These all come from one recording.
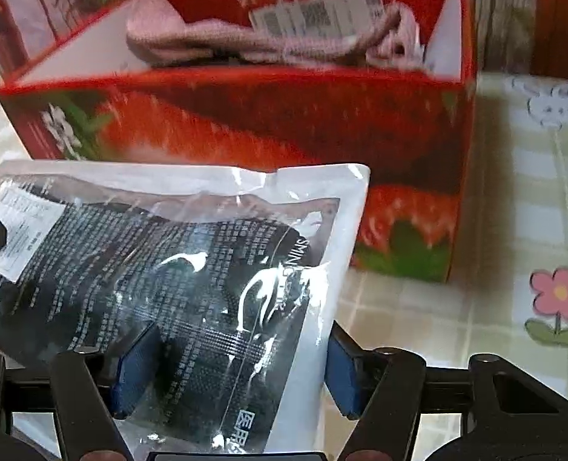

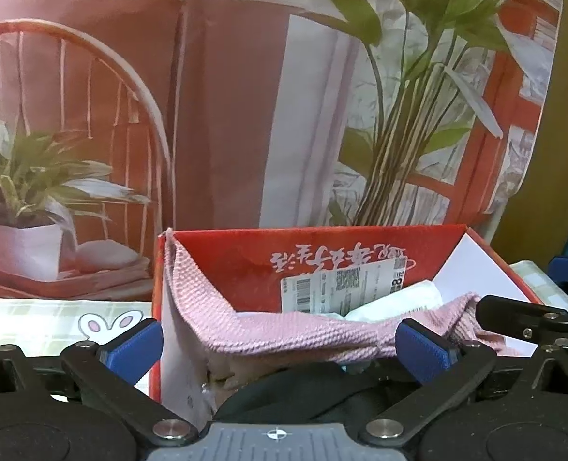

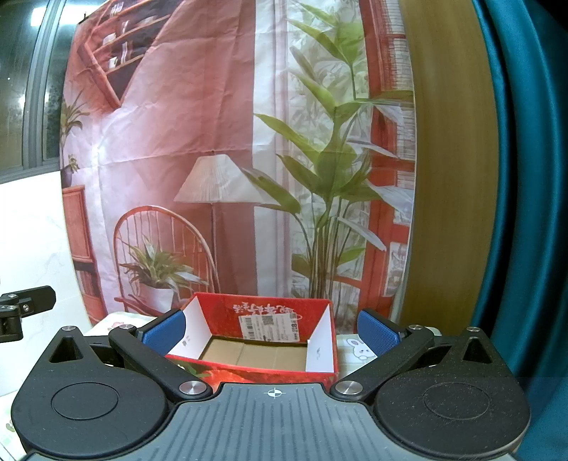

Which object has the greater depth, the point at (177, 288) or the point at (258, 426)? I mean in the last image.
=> point at (177, 288)
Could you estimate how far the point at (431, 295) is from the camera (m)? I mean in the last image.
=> 0.637
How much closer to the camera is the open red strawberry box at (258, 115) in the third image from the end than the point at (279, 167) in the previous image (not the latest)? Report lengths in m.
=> 0.228
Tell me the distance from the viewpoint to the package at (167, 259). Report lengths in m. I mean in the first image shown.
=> 0.157
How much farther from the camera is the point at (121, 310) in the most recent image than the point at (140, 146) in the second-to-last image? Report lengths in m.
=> 0.518
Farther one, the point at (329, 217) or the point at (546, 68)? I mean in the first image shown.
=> point at (546, 68)
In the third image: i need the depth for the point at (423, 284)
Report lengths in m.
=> 0.633
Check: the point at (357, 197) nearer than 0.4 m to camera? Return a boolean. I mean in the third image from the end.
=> True
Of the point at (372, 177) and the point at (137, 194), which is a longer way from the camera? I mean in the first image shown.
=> point at (372, 177)
